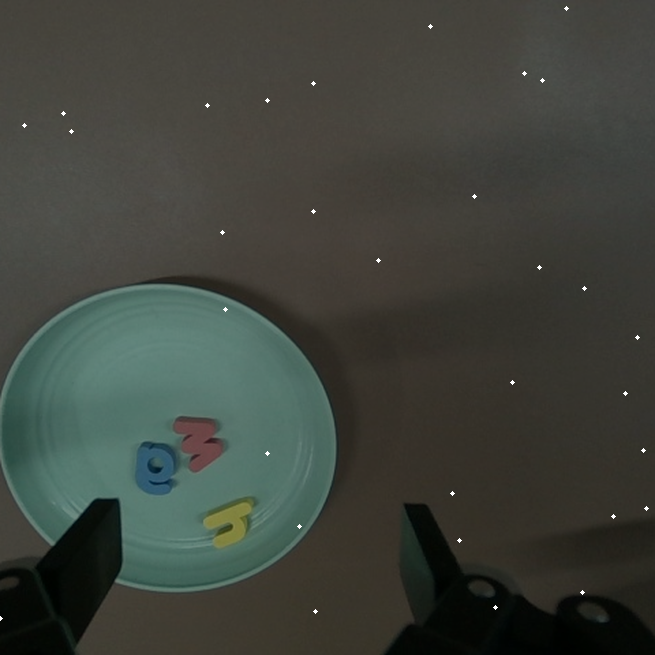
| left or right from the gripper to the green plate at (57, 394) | left |
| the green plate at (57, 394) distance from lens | 12.7 inches |
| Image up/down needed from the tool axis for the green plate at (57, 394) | up |
